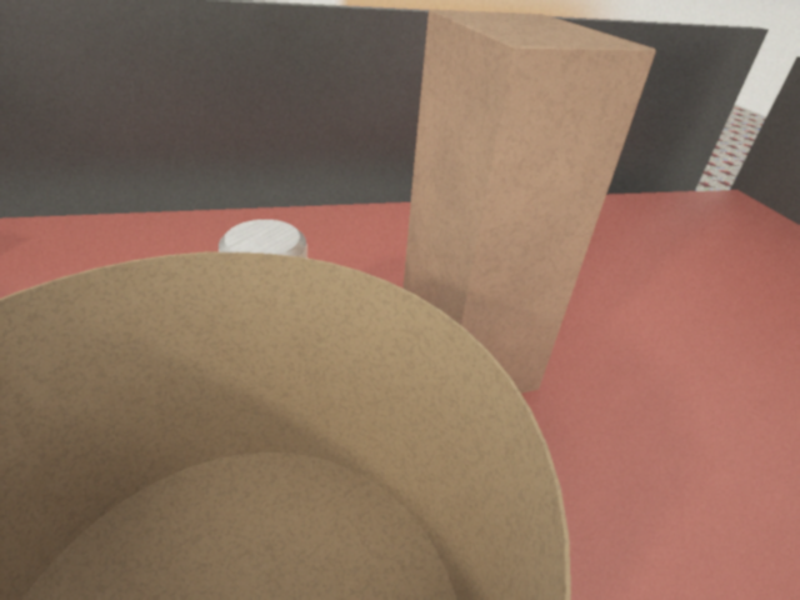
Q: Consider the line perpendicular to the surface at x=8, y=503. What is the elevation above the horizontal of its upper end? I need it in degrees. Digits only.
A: 1
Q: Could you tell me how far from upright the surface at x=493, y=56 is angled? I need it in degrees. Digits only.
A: 0
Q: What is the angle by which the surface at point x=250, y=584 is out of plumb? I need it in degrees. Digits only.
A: 90
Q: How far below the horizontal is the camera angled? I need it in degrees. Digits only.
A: 37
